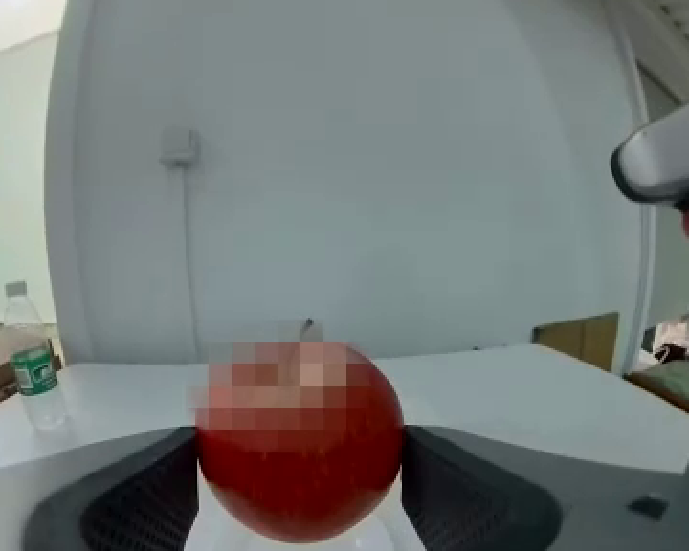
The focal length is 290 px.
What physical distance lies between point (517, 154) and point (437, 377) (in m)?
0.729

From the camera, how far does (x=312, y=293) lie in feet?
2.295

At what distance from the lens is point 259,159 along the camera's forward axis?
633 millimetres

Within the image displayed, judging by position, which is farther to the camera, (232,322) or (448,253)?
(448,253)

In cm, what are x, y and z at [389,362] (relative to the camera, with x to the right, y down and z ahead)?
(10.1, 18.9, 61.9)

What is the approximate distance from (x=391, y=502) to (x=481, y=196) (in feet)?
2.581

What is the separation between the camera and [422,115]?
2.372 feet

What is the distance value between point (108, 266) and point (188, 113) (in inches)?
16.65

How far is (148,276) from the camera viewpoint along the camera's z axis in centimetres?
59.4

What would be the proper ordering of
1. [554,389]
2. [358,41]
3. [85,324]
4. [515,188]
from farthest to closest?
[515,188] → [358,41] → [85,324] → [554,389]

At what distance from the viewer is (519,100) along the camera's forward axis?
31.77 inches

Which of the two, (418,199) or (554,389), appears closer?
(554,389)

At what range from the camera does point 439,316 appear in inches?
31.32

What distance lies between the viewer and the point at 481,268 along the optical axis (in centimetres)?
81.9

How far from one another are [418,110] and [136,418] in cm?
92.8

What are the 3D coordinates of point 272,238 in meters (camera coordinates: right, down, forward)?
(-0.167, -0.089, 0.662)

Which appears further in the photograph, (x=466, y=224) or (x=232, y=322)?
(x=466, y=224)

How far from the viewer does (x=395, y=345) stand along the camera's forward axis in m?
0.767

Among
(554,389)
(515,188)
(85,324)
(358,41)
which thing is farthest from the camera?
(515,188)

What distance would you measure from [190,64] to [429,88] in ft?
2.042

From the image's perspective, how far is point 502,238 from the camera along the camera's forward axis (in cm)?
83.0

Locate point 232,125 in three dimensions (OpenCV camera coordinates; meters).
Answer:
(-0.253, -0.359, 0.606)

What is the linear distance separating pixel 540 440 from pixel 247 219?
684mm
